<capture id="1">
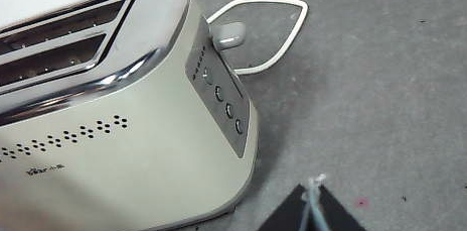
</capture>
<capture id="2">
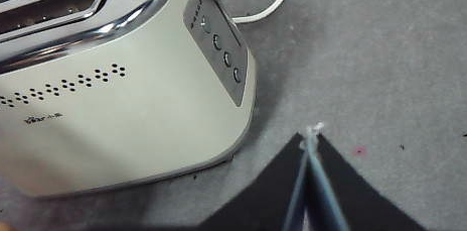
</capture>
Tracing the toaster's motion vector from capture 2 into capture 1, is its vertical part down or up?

down

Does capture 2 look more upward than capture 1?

no

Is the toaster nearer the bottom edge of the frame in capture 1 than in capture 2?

yes

